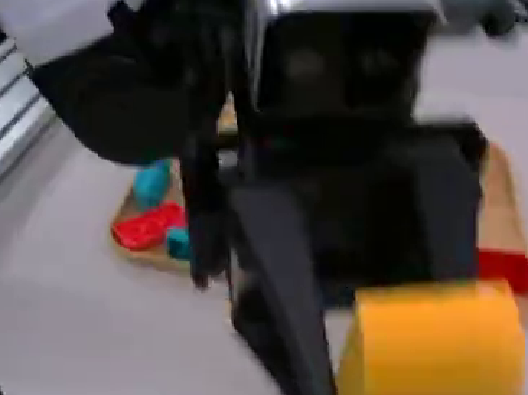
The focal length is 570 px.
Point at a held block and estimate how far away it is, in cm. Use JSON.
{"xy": [437, 369], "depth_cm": 10.6}
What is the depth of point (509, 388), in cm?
10.6
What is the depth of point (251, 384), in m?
0.421
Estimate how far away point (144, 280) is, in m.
0.487
